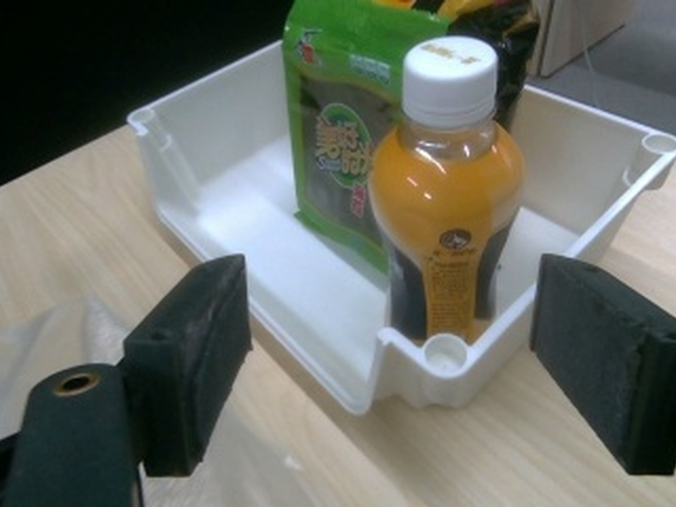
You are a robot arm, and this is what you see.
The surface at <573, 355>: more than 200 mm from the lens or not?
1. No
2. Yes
1. No
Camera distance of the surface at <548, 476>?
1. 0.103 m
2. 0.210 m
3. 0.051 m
2. 0.210 m
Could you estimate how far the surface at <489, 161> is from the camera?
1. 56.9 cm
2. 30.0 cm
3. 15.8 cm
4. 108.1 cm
3. 15.8 cm
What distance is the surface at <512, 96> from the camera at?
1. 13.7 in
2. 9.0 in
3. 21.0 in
2. 9.0 in
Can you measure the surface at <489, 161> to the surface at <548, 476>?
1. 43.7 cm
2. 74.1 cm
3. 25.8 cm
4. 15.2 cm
4. 15.2 cm
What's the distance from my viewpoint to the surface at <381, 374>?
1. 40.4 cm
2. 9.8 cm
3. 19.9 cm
3. 19.9 cm
